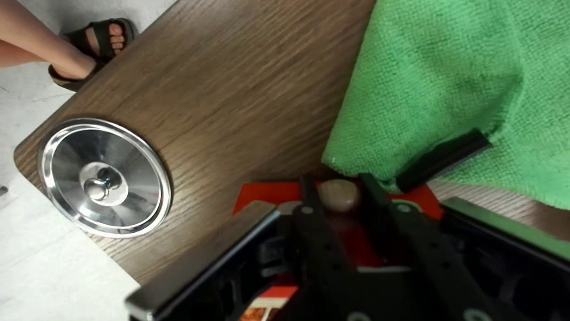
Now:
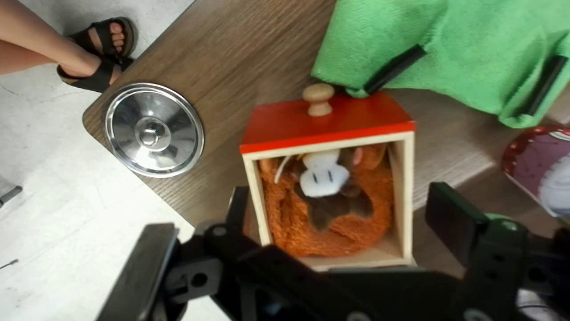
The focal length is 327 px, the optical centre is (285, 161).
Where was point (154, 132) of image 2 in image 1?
[104, 183]
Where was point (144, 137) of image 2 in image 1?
[90, 188]
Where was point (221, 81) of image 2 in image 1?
[196, 124]
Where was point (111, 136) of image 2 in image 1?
[50, 182]
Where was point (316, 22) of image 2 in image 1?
[334, 57]
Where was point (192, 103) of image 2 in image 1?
[156, 149]
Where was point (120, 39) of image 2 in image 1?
[120, 42]
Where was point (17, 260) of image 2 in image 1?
out of view
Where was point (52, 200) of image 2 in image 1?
[37, 204]
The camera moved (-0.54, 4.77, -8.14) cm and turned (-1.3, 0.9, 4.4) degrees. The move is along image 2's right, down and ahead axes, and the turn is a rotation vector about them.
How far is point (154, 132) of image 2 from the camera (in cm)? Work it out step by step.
Same point in image 1: (104, 183)
Lens distortion: small
Without the rotation = (104, 183) rotated by (1.3, -0.9, -4.4) degrees = (100, 190)
Parallax in y = 190 - 132 = 58 px
Pixels from centre = 190 - 161 = 29 px
Depth = (focal length * move down - pixels from centre * move ahead) / parallax = (327 * 4.77 - 29 * (-8.14)) / 58 = (1559.79 - (-236.06)) / 58 = 1795.85 / 58 = 31.0 cm
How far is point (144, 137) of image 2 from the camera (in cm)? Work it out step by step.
Same point in image 1: (90, 188)
Lens distortion: small
Without the rotation = (90, 188) rotated by (1.3, -0.9, -4.4) degrees = (86, 196)
Parallax in y = 196 - 137 = 59 px
Pixels from centre = 196 - 161 = 35 px
Depth = (focal length * move down - pixels from centre * move ahead) / parallax = (327 * 4.77 - 35 * (-8.14)) / 59 = (1559.79 - (-284.9)) / 59 = 1844.69 / 59 = 31.3 cm
